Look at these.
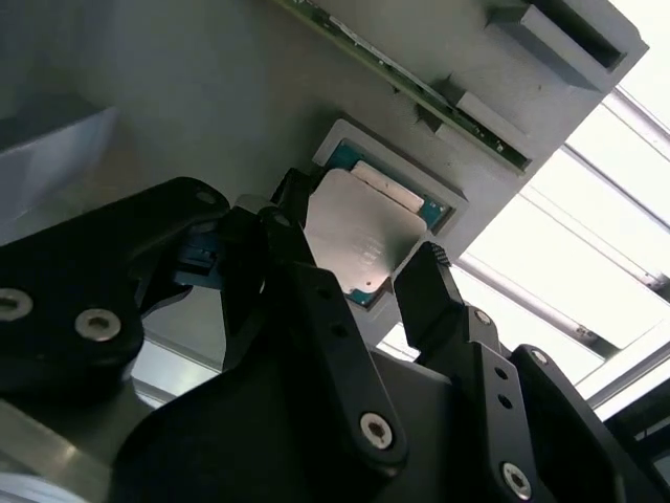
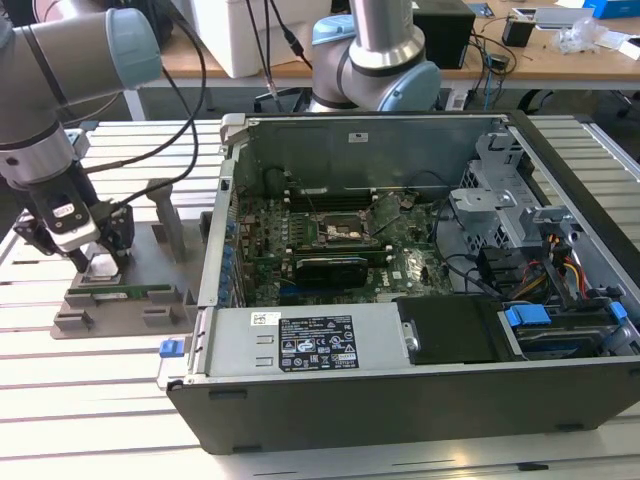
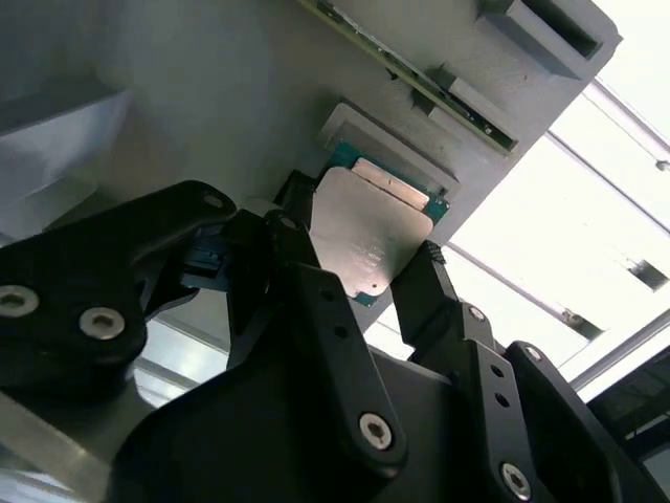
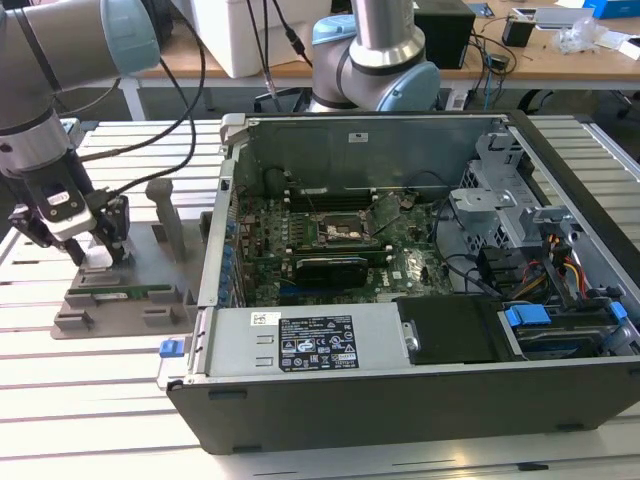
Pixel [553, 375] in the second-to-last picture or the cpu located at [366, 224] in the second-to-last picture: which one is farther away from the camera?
cpu located at [366, 224] in the second-to-last picture
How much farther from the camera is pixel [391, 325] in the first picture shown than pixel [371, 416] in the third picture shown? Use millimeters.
127
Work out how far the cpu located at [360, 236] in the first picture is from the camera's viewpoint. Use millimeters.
153
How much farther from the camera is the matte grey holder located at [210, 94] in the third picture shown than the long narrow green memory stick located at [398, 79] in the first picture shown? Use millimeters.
35
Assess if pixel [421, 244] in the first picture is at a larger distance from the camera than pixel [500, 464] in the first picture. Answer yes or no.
yes
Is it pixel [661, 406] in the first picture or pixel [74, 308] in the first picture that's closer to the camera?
pixel [74, 308] in the first picture
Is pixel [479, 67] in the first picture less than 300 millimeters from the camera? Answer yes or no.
yes
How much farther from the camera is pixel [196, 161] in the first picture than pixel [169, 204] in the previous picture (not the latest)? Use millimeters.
57
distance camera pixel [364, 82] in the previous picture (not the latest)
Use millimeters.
154
